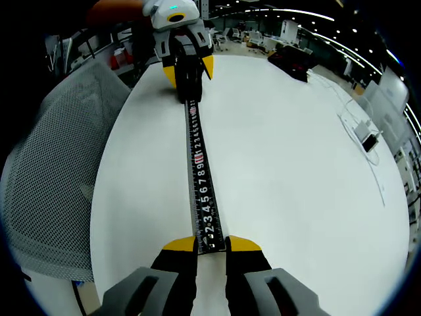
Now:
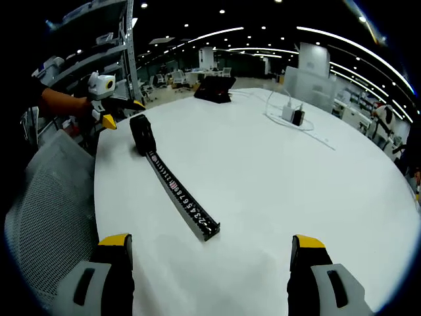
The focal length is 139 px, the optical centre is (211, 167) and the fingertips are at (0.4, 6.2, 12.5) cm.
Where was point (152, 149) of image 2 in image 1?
[195, 99]
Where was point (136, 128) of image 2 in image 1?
[181, 68]
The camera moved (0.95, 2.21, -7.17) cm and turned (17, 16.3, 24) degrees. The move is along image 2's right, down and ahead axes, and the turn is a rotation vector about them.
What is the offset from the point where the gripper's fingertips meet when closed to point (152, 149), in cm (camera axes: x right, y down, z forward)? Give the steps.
Match in image 1: (195, 99)
Lens distortion: too large to triangulate
Estimated depth: about 29.6 cm
Right of the camera: about -13.6 cm
Down from the camera: about -4.0 cm
From the fingertips = (right, down, depth) - fingertips = (-13.6, -4.0, 29.6) - (0.4, 6.2, 12.5) = (-14.0, -10.2, 17.1) cm
Is that point where the fingertips would close? no
